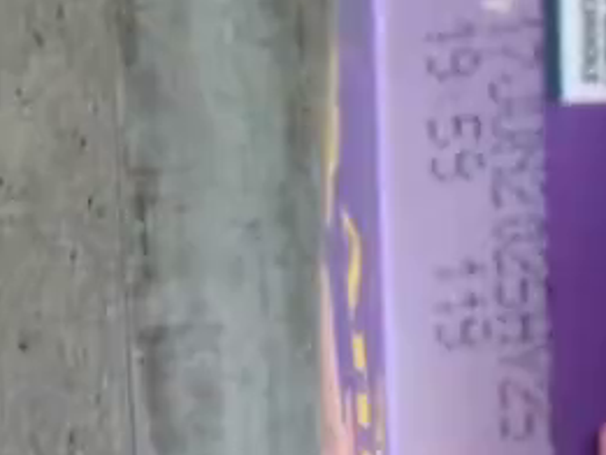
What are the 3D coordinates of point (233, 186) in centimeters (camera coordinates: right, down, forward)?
(-2.1, -1.2, 41.2)

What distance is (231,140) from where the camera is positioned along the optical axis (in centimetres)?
41.2

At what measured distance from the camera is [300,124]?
1.354ft

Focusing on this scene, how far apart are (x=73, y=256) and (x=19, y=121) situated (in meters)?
0.04

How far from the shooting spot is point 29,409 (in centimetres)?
40.9

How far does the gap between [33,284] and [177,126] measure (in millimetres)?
63

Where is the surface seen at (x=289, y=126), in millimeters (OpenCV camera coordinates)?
(-4, -30, 413)

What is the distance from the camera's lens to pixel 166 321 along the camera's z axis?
1.349ft

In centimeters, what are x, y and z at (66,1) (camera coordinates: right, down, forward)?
(-7.0, -6.7, 40.8)

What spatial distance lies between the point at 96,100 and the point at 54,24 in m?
0.03

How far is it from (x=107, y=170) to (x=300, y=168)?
2.24 inches

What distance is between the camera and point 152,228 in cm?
41.1

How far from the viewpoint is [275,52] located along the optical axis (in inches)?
16.22

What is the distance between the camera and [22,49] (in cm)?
40.8

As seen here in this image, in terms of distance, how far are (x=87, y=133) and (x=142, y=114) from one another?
1.7 cm

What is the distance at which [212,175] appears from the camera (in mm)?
412

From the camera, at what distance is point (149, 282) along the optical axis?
0.41 meters
